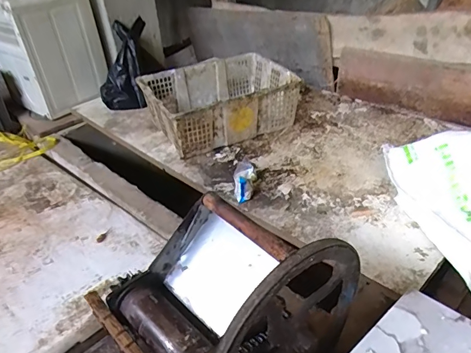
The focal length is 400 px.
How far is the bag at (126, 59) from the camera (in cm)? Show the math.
Edges: (118, 20), (120, 110)
True size ≈ 33.7 cm
Apparent size = √((120 - 118)² + (110 - 20)²) = 90 px
Depth = focal length · true size / apparent size = 400 · 33.7 / 90 = 149.8 cm
